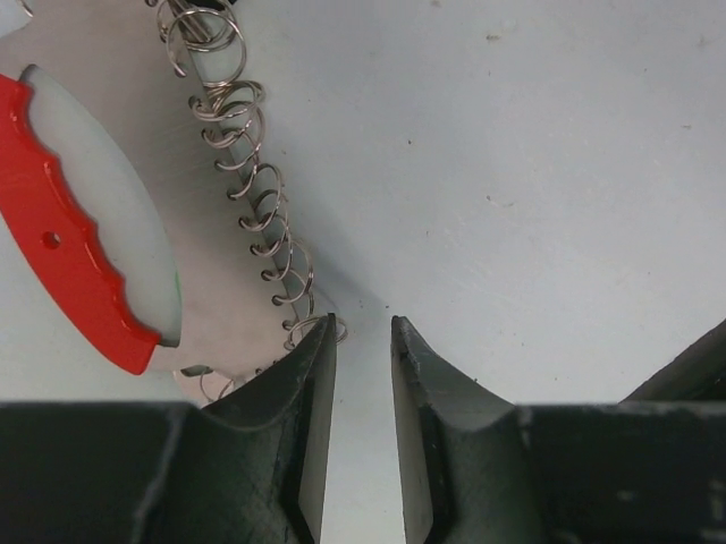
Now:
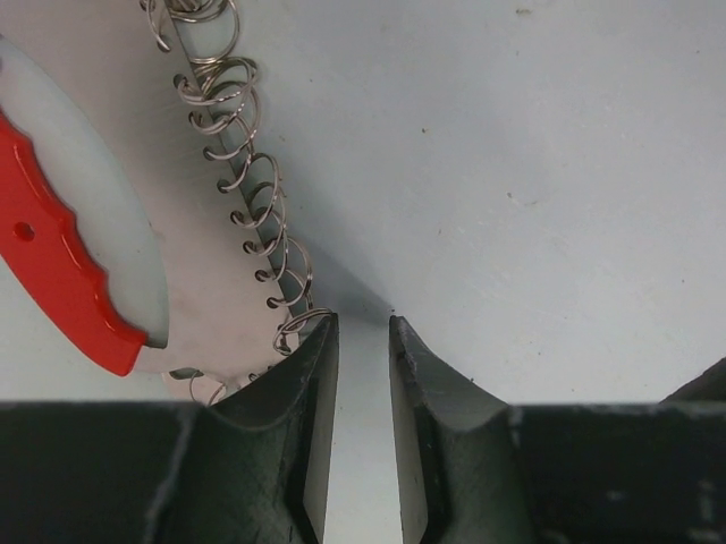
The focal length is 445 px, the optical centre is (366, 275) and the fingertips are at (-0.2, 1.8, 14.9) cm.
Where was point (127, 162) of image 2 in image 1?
[145, 175]
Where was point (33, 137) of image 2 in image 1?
[60, 155]
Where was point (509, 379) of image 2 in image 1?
[496, 370]
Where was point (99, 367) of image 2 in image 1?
[115, 366]
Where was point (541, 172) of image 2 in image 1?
[516, 177]
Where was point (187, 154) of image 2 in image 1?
[200, 166]
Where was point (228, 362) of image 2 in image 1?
[236, 358]
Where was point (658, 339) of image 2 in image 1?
[631, 328]
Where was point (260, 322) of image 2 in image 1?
[266, 319]
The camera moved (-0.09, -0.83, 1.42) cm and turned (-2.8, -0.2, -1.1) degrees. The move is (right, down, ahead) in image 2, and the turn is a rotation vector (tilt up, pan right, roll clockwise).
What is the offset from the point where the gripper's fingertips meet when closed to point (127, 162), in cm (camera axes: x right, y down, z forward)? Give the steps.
Match in image 1: (145, 175)
Lens distortion: small
With the camera's turn undone = (145, 175) rotated by (2.8, 0.2, 1.1) degrees = (146, 148)
Disparity in x = 146 - 127 = 19 px
Pixels from centre = 146 - 366 = -220 px
Depth = (focal length × move right - pixels from centre × move ahead) / disparity = (445 × (-0.09) - (-220) × 1.42) / 19 = (-40.05 - (-312.4)) / 19 = 272.35 / 19 = 14.3 cm
Right of the camera = (x - centre x) × depth / focal length = (127 - 366) × 14.3 / 445 = -7.7 cm
Down from the camera = (y - centre y) × depth / focal length = (162 - 275) × 14.3 / 445 = -3.6 cm
Offset = (right, down, depth) - fingertips = (-7.7, -3.6, 14.3) - (-0.2, 1.8, 14.9) = (-7.5, -5.4, -0.6) cm
Between the fingers? no
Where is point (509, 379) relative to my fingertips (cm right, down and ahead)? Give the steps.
Match in image 1: (496, 370)
Lens distortion: small
With the camera's turn undone = (496, 370) rotated by (2.8, 0.2, 1.1) degrees = (495, 350)
Disparity in y = 350 - 379 = -29 px
Pixels from centre = 350 - 275 = 75 px
Depth = (focal length × move down - pixels from centre × move ahead) / disparity = (445 × (-0.83) - 75 × 1.42) / (-29) = (-369.35 - 106.5) / (-29) = -475.85 / (-29) = 16.4 cm
Right of the camera = (x - centre x) × depth / focal length = (509 - 366) × 16.4 / 445 = 5.3 cm
Down from the camera = (y - centre y) × depth / focal length = (379 - 275) × 16.4 / 445 = 3.8 cm
Offset = (right, down, depth) - fingertips = (5.3, 3.8, 16.4) - (-0.2, 1.8, 14.9) = (5.5, 2.0, 1.5) cm
Between the fingers? no
